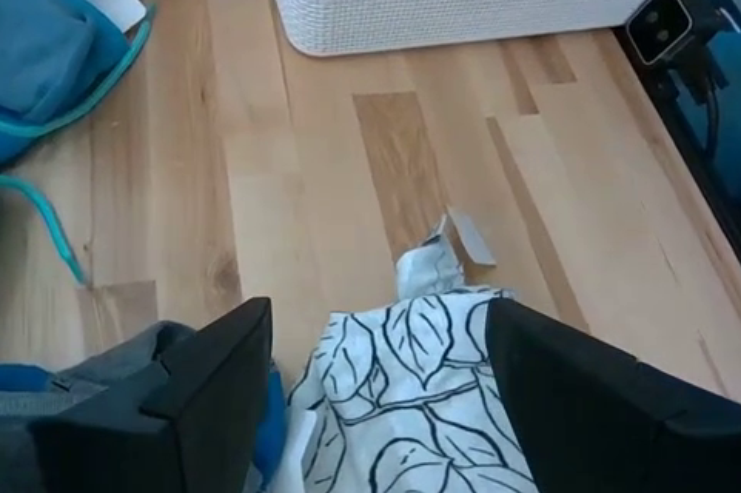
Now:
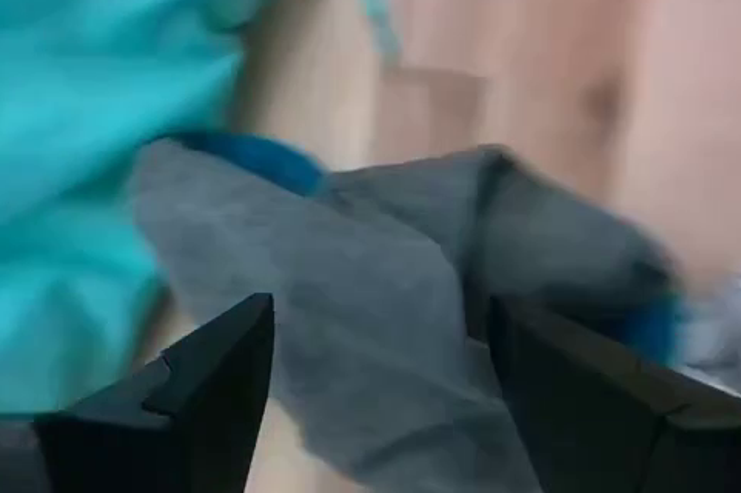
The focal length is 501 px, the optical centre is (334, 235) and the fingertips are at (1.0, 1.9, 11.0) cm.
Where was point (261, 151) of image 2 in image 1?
out of view
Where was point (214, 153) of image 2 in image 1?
out of view
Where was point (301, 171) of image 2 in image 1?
[32, 376]
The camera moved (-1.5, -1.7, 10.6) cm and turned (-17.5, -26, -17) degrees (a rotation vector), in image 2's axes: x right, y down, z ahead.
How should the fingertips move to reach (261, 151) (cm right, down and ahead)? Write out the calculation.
Same point in image 1: out of view, so can't triangulate
Depth ≈ 14.8 cm
Right of the camera = (x - centre x) × depth / focal length = (261 - 334) × 14.8 / 501 = -2.2 cm
Down from the camera = (y - centre y) × depth / focal length = (151 - 235) × 14.8 / 501 = -2.5 cm
Offset = (right, down, depth) - fingertips = (-2.2, -2.5, 14.8) - (1.0, 1.9, 11.0) = (-3.2, -4.4, 3.8) cm
Between the fingers? no
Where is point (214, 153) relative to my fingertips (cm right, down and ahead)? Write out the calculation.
Same point in image 1: out of view, so can't triangulate
Depth ≈ 14.9 cm
Right of the camera = (x - centre x) × depth / focal length = (214 - 334) × 14.9 / 501 = -3.6 cm
Down from the camera = (y - centre y) × depth / focal length = (153 - 235) × 14.9 / 501 = -2.4 cm
Offset = (right, down, depth) - fingertips = (-3.6, -2.4, 14.9) - (1.0, 1.9, 11.0) = (-4.6, -4.3, 3.9) cm
Between the fingers? no
